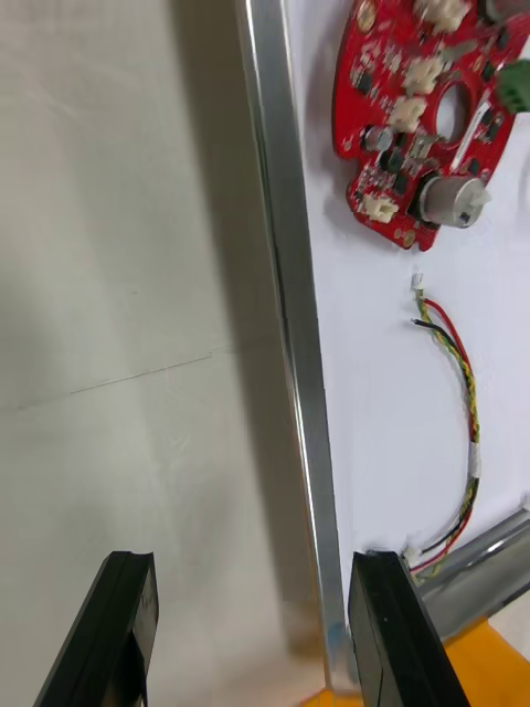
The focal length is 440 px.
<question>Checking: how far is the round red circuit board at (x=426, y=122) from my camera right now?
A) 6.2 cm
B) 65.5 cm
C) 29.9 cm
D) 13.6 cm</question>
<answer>D</answer>
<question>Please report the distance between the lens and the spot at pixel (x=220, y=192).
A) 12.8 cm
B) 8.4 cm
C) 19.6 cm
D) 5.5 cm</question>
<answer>A</answer>
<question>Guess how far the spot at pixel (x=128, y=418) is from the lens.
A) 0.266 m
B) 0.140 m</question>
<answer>B</answer>
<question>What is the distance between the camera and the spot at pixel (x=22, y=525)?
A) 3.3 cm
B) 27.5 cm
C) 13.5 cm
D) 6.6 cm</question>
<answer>C</answer>
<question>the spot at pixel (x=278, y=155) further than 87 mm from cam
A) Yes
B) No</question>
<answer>A</answer>
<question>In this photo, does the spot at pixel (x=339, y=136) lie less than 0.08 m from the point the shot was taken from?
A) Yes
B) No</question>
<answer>B</answer>
